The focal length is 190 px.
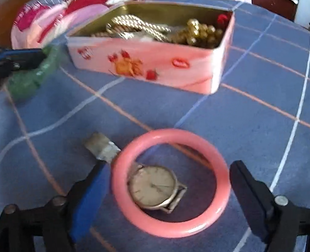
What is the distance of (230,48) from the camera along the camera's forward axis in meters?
0.227

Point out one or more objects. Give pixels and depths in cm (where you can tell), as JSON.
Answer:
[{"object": "blue checked cloth", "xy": [280, 105], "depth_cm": 15.5}, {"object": "green bangle", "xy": [31, 83]}, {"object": "silver wristwatch", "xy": [153, 185], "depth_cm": 11.3}, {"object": "pink bangle", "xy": [171, 231]}]

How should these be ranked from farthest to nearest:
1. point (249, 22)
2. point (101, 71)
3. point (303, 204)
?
point (249, 22) → point (101, 71) → point (303, 204)

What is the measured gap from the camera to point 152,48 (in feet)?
0.528

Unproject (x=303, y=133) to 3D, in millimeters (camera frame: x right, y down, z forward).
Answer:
(134, 9, 130)

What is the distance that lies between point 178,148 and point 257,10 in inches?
15.18

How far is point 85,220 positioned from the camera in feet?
0.246

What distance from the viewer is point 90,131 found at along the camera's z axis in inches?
6.29

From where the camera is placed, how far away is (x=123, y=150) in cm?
12.7

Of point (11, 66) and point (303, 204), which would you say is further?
point (11, 66)

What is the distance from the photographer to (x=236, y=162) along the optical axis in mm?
100

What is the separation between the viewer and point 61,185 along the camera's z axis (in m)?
0.125

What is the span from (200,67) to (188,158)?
0.079m

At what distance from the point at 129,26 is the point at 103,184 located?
0.242 meters

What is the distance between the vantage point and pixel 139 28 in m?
0.254

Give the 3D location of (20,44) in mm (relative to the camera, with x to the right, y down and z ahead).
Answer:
(-1233, -694, 1228)

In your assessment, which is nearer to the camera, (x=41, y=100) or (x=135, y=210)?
(x=135, y=210)

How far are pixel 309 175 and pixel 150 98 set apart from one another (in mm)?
160
